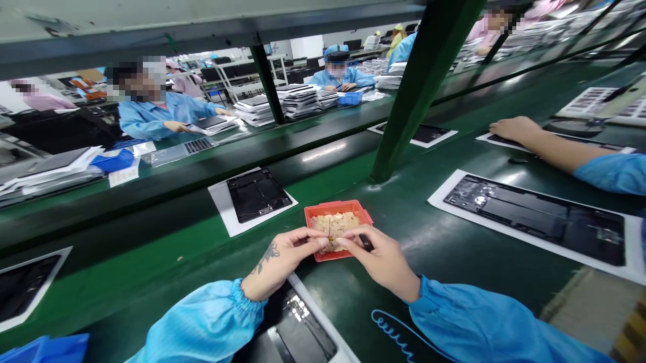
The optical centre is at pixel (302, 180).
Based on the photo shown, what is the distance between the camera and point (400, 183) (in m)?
0.456

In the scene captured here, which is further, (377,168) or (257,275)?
(377,168)

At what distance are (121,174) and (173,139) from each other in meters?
0.577

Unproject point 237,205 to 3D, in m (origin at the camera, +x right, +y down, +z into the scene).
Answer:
(-0.197, 0.100, 0.482)

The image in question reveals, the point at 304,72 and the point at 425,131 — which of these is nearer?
the point at 425,131

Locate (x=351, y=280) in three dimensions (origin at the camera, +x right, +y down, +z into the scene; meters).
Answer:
(0.091, 0.248, 0.300)

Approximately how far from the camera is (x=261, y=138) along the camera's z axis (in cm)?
87.0

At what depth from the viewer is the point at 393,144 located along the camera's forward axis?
33.8 cm

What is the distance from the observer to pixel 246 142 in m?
0.829

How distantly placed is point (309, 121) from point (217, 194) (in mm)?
786

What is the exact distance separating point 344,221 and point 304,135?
2.583ft

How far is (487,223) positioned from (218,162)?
2.970ft

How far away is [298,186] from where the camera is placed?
20.09 inches

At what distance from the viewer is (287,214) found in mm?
430

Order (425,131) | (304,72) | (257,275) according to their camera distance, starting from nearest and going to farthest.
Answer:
(257,275) < (425,131) < (304,72)

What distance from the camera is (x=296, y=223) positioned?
412 mm

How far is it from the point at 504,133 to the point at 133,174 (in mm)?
1485

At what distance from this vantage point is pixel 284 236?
0.243 metres

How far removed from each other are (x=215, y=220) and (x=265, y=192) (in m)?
0.175

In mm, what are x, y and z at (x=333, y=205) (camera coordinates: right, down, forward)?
(69, 76, 362)

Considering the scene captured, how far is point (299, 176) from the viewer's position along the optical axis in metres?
0.549

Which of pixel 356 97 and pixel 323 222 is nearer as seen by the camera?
pixel 323 222

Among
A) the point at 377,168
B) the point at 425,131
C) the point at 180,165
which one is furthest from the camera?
the point at 180,165
